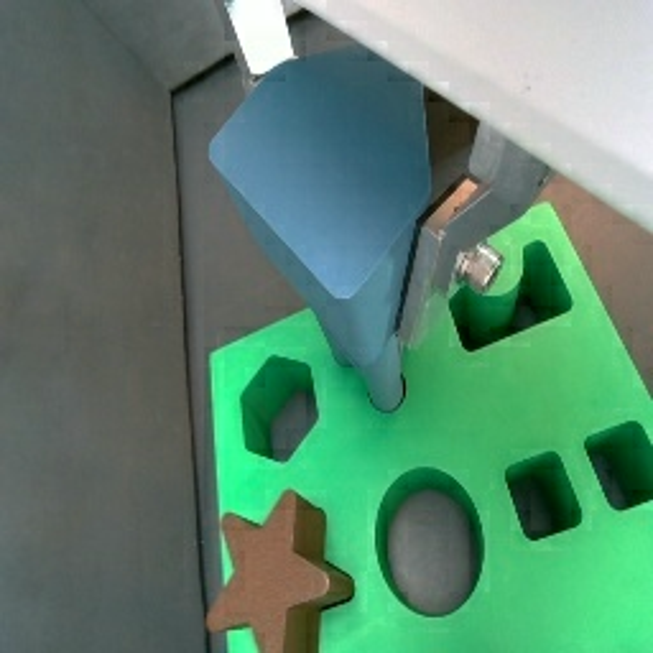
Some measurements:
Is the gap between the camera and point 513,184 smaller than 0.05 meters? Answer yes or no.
No
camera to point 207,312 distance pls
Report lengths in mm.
Approximately 354 millimeters
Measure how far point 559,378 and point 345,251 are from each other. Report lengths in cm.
Approximately 15.7 centimeters
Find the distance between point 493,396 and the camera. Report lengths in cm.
Approximately 21.4 centimeters
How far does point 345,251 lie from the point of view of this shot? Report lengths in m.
Approximately 0.111 meters
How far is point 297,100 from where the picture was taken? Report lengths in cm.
Approximately 13.4 centimeters
